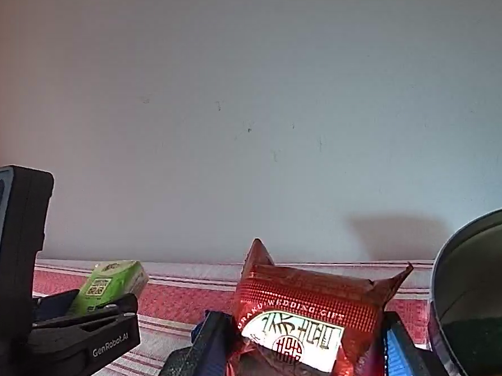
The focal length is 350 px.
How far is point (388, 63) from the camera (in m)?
0.23
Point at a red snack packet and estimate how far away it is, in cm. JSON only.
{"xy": [314, 325], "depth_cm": 10.6}
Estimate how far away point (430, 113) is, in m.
0.24
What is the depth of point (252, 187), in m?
0.30
